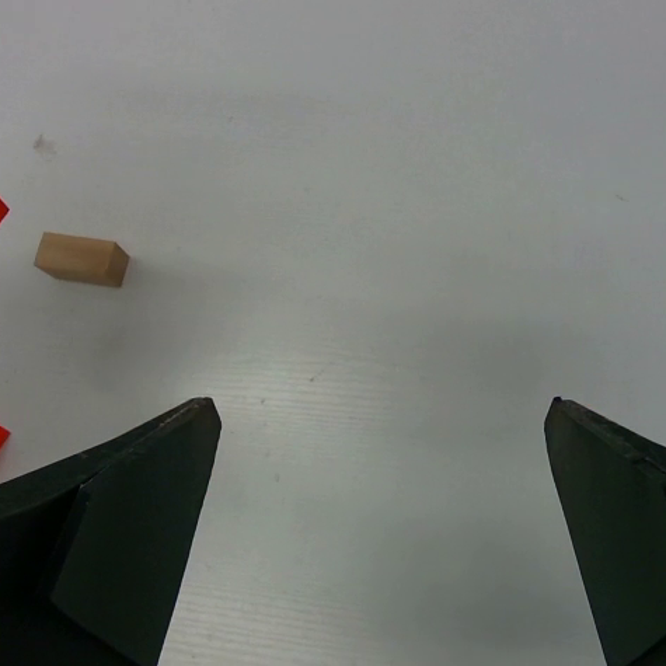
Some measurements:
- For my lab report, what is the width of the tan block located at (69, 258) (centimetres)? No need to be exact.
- The tan block located at (69, 258): about 3 cm.
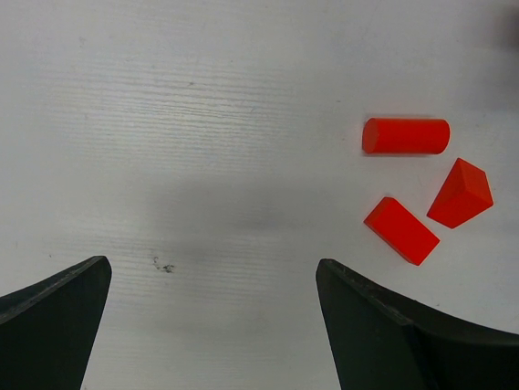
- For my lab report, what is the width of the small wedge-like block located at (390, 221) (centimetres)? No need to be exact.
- The small wedge-like block located at (390, 221): about 3 cm.
